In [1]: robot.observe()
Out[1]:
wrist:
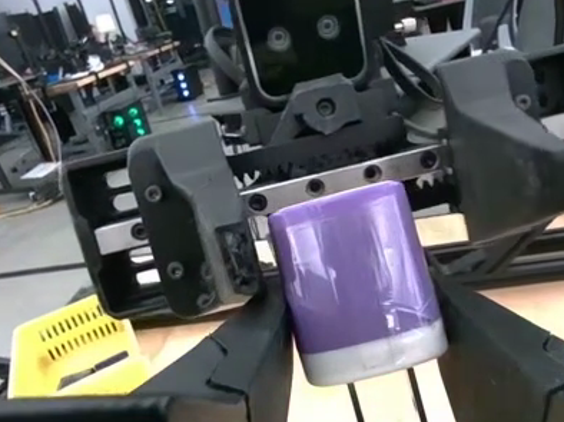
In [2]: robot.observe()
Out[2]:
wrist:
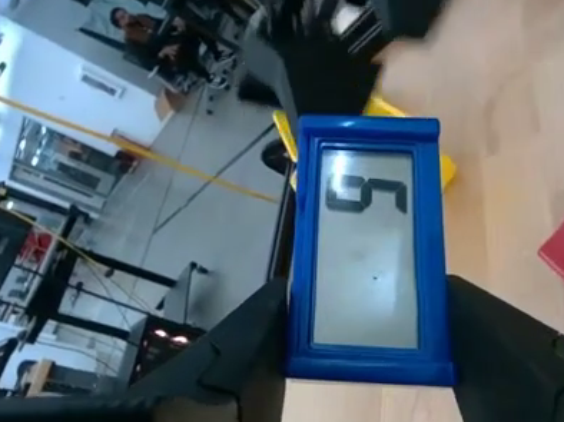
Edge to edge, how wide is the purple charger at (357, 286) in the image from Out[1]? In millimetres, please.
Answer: approx. 28 millimeters
